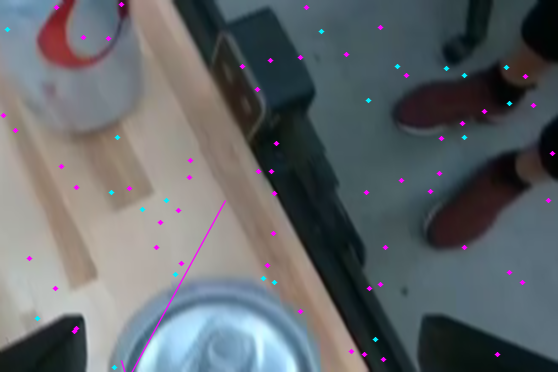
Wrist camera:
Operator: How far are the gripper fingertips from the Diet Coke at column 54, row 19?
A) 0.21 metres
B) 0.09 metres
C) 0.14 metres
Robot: C) 0.14 metres
